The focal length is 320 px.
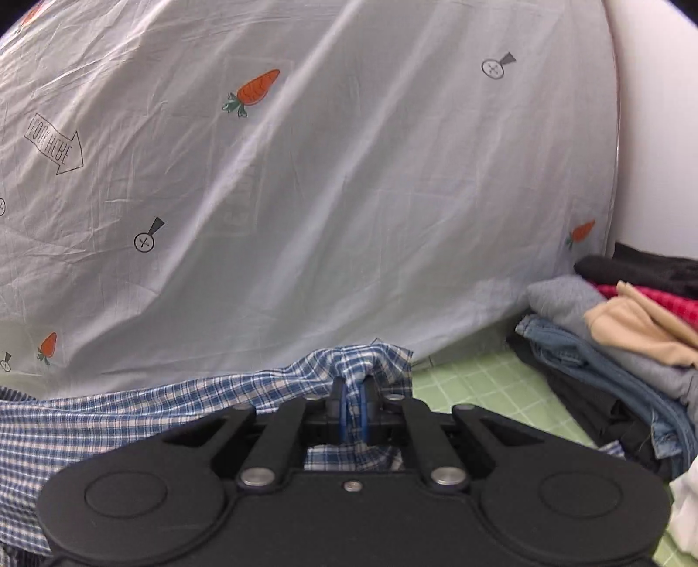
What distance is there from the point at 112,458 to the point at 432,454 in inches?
2.72

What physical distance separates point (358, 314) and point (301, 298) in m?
0.075

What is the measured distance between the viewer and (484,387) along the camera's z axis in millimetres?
399

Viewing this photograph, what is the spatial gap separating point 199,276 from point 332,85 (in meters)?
0.278

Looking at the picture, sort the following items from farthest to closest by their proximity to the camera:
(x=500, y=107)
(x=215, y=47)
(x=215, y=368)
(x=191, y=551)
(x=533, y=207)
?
(x=215, y=368) > (x=533, y=207) > (x=500, y=107) > (x=215, y=47) > (x=191, y=551)

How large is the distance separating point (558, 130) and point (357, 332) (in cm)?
38.3

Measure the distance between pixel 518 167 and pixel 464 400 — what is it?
0.987 ft

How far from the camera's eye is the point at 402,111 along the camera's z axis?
0.318 m

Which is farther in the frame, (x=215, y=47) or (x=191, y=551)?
(x=215, y=47)

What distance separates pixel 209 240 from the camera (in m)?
0.354

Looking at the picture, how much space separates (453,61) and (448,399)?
0.418 metres

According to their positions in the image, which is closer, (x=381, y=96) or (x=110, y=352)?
(x=381, y=96)

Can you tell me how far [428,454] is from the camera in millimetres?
61

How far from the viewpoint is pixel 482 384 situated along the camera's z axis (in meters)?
0.405

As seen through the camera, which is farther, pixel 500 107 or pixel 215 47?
pixel 500 107

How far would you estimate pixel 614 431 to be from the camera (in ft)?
0.813

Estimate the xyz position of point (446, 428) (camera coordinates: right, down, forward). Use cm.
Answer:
(2.5, 3.5, 8.1)

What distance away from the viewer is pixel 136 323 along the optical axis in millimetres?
369

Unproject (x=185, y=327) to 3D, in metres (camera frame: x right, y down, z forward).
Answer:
(-0.229, 0.037, 0.391)

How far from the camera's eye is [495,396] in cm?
38.1

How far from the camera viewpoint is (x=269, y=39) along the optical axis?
10.44 inches

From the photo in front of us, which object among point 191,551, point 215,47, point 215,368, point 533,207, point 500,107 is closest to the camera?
point 191,551

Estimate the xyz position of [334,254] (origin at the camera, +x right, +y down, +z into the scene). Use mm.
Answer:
(-25, -54, 380)
